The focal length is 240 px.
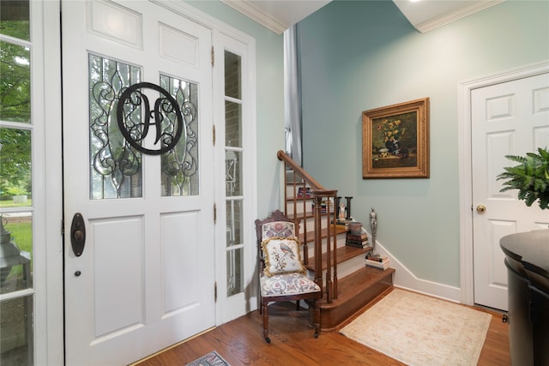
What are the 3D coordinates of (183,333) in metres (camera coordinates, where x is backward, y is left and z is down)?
(-1.82, 0.68, 1.12)

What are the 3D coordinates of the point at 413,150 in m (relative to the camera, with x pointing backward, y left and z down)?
(-2.75, -1.57, -0.37)

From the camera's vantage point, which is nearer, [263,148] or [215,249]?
[215,249]

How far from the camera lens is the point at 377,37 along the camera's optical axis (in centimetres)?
300

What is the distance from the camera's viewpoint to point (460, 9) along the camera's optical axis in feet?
7.78

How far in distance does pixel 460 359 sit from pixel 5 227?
282 centimetres

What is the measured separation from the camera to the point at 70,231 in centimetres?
139

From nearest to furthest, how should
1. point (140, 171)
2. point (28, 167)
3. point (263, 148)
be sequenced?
point (28, 167) → point (140, 171) → point (263, 148)

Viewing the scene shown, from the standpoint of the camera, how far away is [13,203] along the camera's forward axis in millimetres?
1254

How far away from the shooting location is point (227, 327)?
1.99 m

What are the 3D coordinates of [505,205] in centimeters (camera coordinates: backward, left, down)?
(-222, -211, 20)

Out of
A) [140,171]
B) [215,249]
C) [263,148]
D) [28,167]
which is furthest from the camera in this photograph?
[263,148]

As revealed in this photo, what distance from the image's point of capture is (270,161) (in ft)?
8.00

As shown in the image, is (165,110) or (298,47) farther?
(298,47)

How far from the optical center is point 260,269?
7.07 feet

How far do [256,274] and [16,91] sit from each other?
6.77ft

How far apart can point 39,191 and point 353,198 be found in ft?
10.0

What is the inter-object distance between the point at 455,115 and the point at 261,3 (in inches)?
86.3

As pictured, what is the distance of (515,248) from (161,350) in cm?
220

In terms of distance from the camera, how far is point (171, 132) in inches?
70.7

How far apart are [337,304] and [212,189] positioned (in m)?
1.40

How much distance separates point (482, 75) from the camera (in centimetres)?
232

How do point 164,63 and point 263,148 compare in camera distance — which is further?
point 263,148
